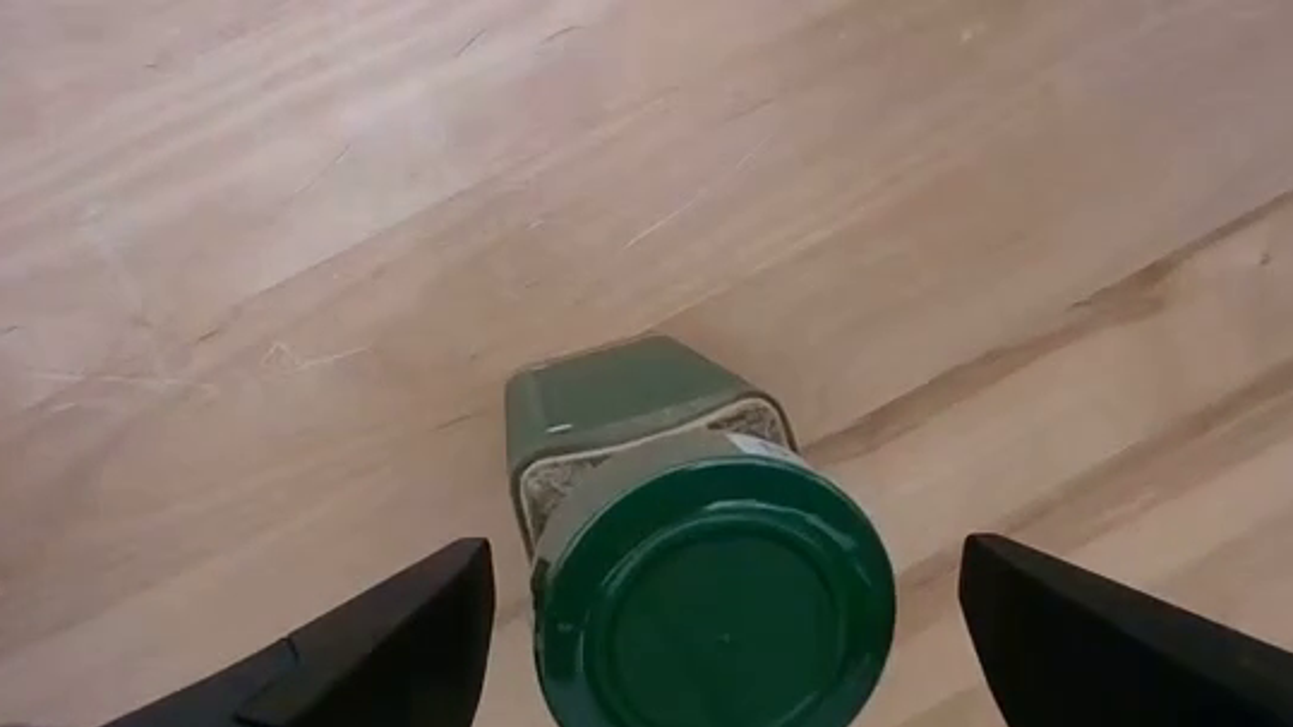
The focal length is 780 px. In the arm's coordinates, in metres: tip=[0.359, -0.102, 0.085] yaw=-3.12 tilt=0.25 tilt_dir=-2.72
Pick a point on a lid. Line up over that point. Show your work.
Lid: pixel (718, 596)
Going straight down, the gripper lands at: (718, 575)
Gap right in the image ≈ -0.007 m
Gap up in the image ≈ 0.006 m (measured in the arm's xy plane; from this camera angle, the point appears below the landing spot)
Image right, in the arm's axes = (cos(yaw), sin(yaw)) = (cos(-3.12), sin(-3.12)) = (-1.000, -0.022)
Image up, in the arm's axes = (-sin(yaw), cos(yaw)) = (0.022, -1.000)
Move = gap right · image right + gap up · image up = -0.007 · (-1.000, -0.022) + 0.006 · (0.022, -1.000) = (0.007, -0.006) m
Goal = tip + move = (0.359, -0.102) + (0.007, -0.006) = (0.366, -0.108) m
Length of the move = √(0.007² + (-0.006)²) = 0.009 m
Already lined up (within 0.02 m)? 0.009 < 0.02, so yes
